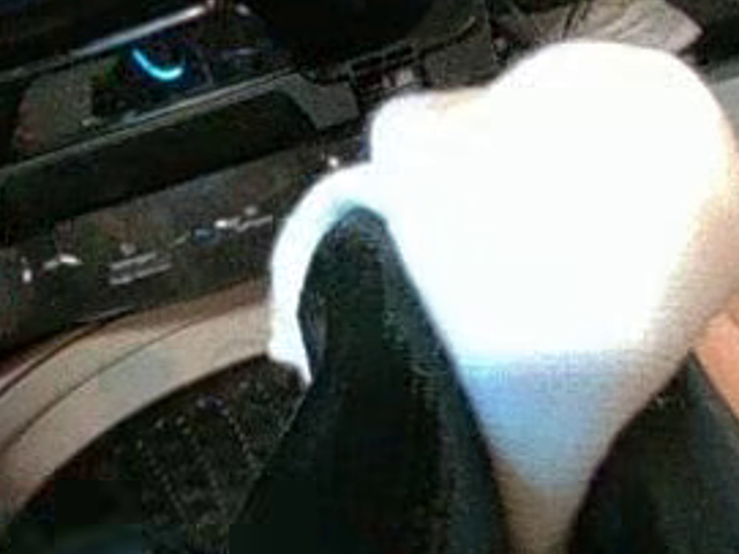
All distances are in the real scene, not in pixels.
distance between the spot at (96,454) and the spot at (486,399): 75.2 cm
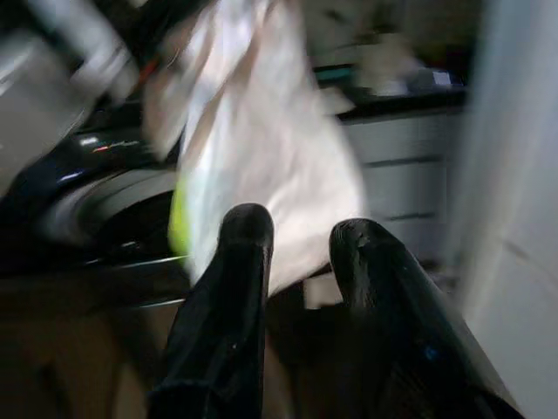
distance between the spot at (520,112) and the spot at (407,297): 24.5 cm
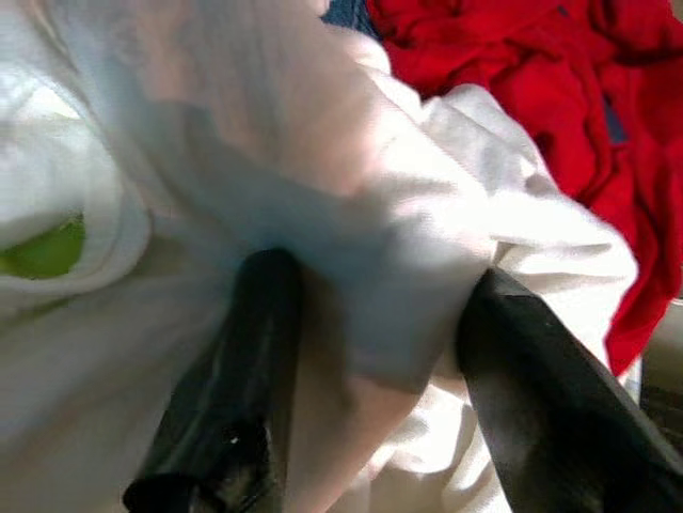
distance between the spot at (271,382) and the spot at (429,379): 3.7 cm
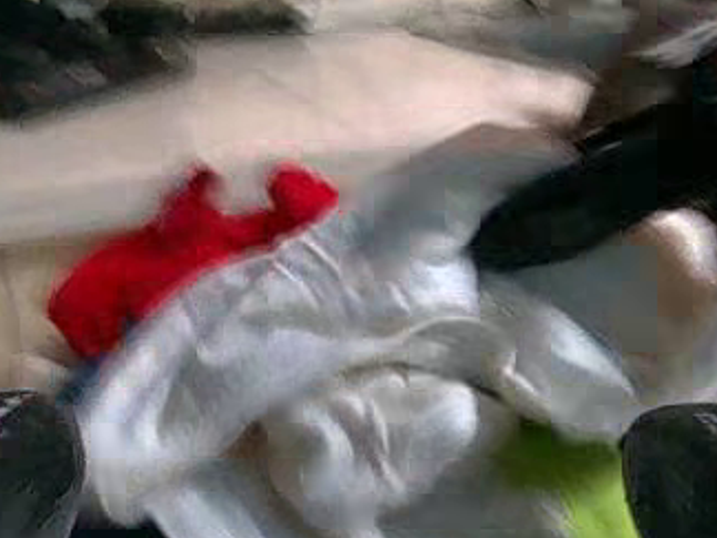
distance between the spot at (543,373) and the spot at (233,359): 9.8 cm
